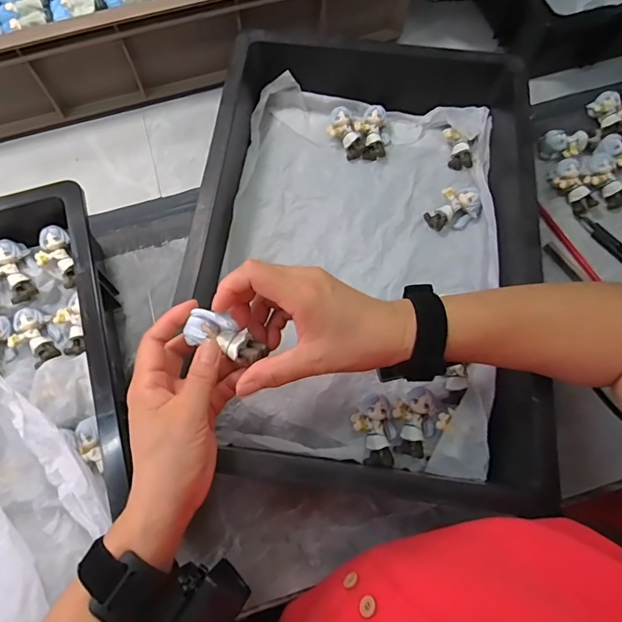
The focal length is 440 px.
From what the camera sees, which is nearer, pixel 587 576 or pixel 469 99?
pixel 587 576

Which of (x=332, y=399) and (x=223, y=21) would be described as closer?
(x=332, y=399)

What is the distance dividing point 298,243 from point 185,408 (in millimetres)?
248

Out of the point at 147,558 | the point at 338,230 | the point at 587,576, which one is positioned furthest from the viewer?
the point at 338,230

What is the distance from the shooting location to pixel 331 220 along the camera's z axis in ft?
1.578

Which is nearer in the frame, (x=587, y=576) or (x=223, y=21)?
(x=587, y=576)

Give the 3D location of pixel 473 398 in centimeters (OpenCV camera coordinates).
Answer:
(14.3, 7.7, 40.0)

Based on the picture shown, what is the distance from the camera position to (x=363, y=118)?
51.0cm

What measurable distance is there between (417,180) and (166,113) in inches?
12.53

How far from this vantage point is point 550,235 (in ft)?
1.539

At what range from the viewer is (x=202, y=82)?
540 mm

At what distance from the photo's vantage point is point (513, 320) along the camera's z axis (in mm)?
302

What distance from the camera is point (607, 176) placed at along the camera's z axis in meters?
0.462

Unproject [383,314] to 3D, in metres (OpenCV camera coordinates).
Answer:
(0.049, 0.002, 0.307)

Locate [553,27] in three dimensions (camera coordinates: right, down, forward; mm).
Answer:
(263, -309, 485)

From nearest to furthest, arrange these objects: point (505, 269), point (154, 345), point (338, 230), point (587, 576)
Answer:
1. point (587, 576)
2. point (154, 345)
3. point (505, 269)
4. point (338, 230)

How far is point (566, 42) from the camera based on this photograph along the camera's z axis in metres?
0.512

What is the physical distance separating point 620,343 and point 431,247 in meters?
0.217

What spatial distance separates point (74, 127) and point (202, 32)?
195 mm

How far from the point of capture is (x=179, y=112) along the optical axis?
0.540m

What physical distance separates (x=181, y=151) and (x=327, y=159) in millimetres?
173

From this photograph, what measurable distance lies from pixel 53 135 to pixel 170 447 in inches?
17.98

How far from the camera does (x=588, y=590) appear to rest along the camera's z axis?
217 mm
